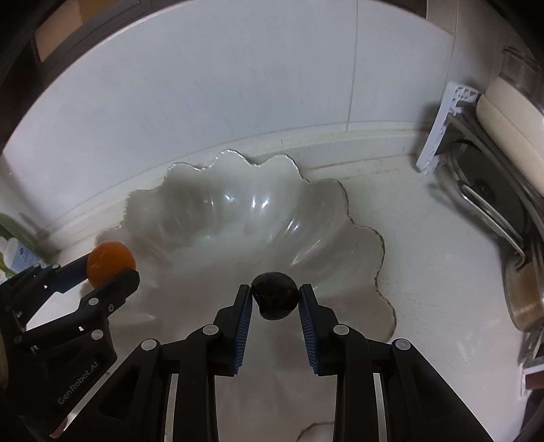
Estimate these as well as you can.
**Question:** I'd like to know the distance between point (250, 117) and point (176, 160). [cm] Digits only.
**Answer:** 10.8

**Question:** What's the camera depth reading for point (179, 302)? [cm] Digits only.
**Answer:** 19.7

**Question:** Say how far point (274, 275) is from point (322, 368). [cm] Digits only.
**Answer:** 6.6

